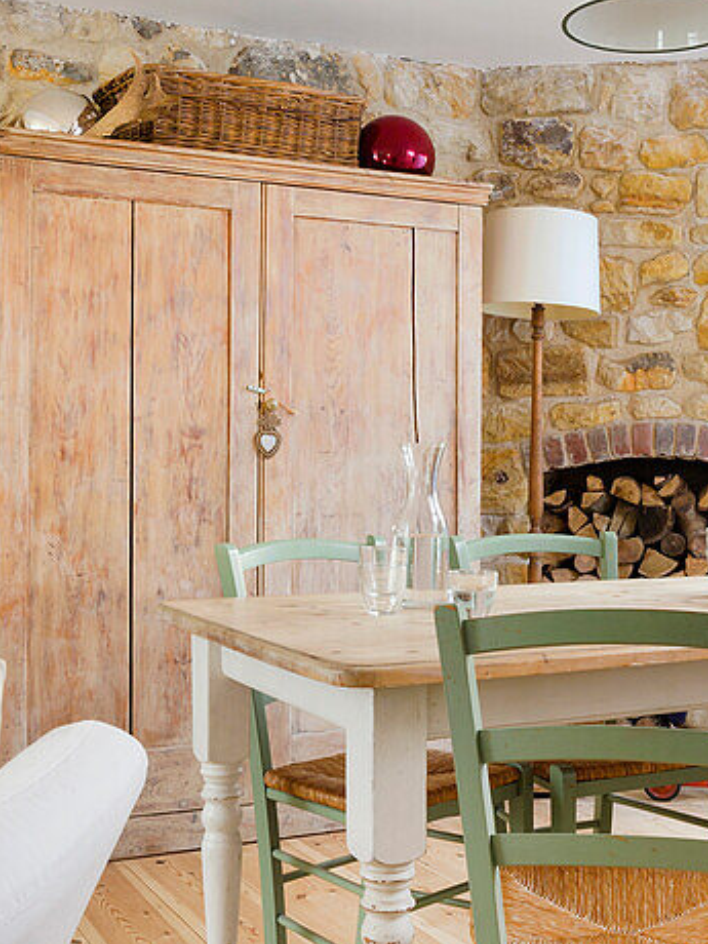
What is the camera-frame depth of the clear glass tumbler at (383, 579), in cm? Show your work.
Opposite edges: (382, 536), (382, 615)
True span across the line of sight ~ 14.0 cm
Apparent span = 615 - 536 = 79 px
Focal length ~ 1330 px
Depth = focal length * true span / apparent span = 1330 * 14.0 / 79 = 235.7 cm
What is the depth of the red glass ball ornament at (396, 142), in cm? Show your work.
Opposite edges: (357, 148), (435, 148)
True span across the line of sight ~ 23.7 cm
Apparent span = 435 - 357 = 78 px
Depth = focal length * true span / apparent span = 1330 * 23.7 / 78 = 404.1 cm
